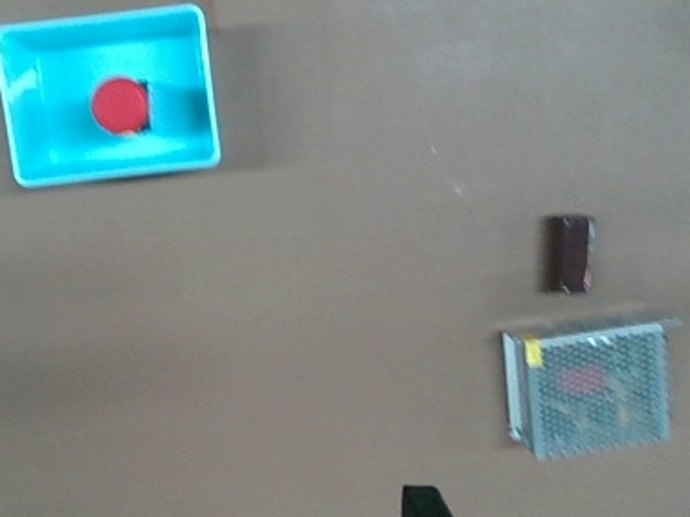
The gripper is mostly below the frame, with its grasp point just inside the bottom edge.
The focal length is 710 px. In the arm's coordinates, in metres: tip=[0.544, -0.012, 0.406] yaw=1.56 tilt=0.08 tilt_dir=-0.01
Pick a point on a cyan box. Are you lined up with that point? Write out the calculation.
Cyan box: at (26, 101)
Spot straight below the gripper: (227, 229)
Error right in the image ~ -0.143 m
Error up in the image ~ 0.102 m
Image right, in the arm's axes = (cos(yaw), sin(yaw)) = (cos(1.56), sin(1.56)) = (0.011, 1.000)
Image up, in the arm's axes = (-sin(yaw), cos(yaw)) = (-1.000, 0.011)
Move = error right * image right + error up * image up = -0.143 * (0.011, 1.000) + 0.102 * (-1.000, 0.011) = (-0.104, -0.142) m
Target = tip + move = (0.544, -0.012) + (-0.104, -0.142) = (0.440, -0.154) m
Distance to move = sqrt((-0.104)**2 + (-0.142)**2) = 0.176 m
Lined up (within 0.02 m)? 0.176 >= 0.02, so no
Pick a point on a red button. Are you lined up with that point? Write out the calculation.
Red button: at (120, 107)
Spot straight below the gripper: (227, 229)
Error right in the image ~ -0.069 m
Error up in the image ~ 0.096 m
Image right, in the arm's axes = (cos(yaw), sin(yaw)) = (cos(1.56), sin(1.56)) = (0.011, 1.000)
Image up, in the arm's axes = (-sin(yaw), cos(yaw)) = (-1.000, 0.011)
Move = error right * image right + error up * image up = -0.069 * (0.011, 1.000) + 0.096 * (-1.000, 0.011) = (-0.097, -0.068) m
Target = tip + move = (0.544, -0.012) + (-0.097, -0.068) = (0.447, -0.080) m
Distance to move = sqrt((-0.097)**2 + (-0.068)**2) = 0.118 m
Lined up (within 0.02 m)? 0.118 >= 0.02, so no
